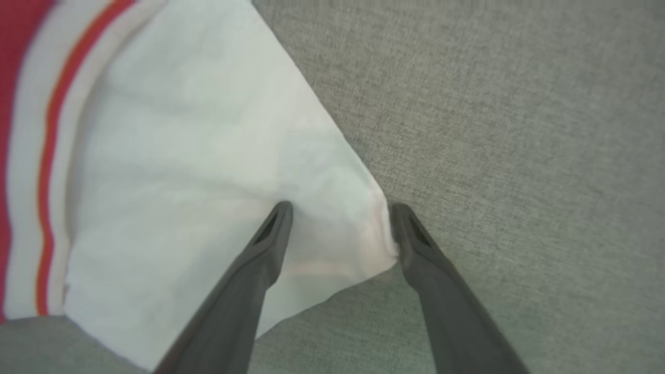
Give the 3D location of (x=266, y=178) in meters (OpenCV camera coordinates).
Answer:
(-0.025, -0.003, 0.096)

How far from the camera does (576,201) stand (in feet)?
0.306

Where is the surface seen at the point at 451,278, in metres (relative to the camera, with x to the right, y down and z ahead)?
(0.033, 0.025, 0.069)

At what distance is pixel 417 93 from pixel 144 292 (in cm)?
13.6

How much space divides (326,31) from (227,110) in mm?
45

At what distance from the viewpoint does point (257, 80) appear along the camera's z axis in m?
0.090

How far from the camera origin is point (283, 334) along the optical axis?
0.348 ft

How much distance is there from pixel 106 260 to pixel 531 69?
181 millimetres

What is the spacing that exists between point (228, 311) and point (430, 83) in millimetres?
93

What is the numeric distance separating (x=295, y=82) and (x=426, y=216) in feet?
0.225

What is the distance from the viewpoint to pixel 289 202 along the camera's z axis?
0.319 ft

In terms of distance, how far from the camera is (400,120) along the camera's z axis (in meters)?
0.089

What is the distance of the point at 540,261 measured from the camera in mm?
97

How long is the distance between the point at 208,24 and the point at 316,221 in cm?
7.9

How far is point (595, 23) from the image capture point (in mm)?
85

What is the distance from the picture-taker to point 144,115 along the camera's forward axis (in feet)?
0.303

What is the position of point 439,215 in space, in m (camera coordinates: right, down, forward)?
(0.040, 0.011, 0.095)

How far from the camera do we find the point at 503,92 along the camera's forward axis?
0.088 m

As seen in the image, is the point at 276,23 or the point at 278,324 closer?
the point at 276,23
